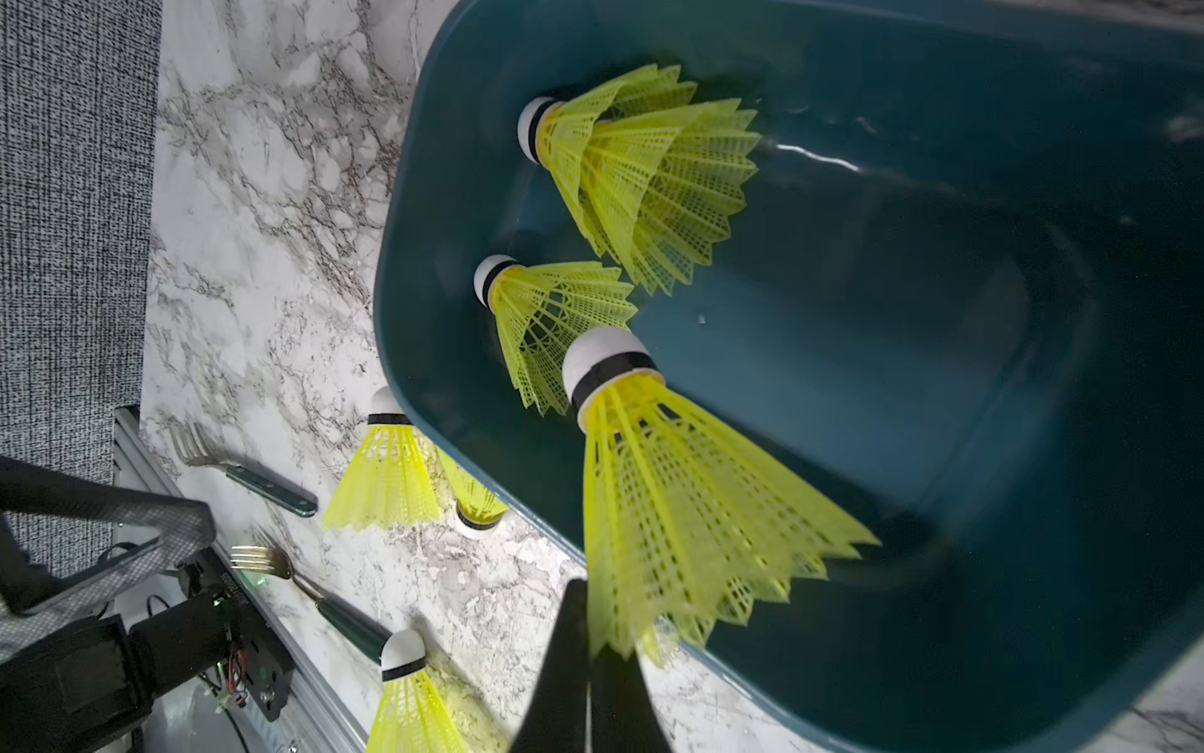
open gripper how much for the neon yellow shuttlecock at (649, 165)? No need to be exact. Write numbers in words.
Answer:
Eight centimetres.
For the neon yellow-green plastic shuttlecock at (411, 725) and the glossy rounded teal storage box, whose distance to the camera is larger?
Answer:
The neon yellow-green plastic shuttlecock.
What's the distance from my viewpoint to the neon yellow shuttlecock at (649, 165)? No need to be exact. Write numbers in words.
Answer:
Thirteen centimetres.
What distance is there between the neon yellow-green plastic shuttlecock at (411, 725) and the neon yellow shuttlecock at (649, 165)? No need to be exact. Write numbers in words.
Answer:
Thirty-two centimetres.
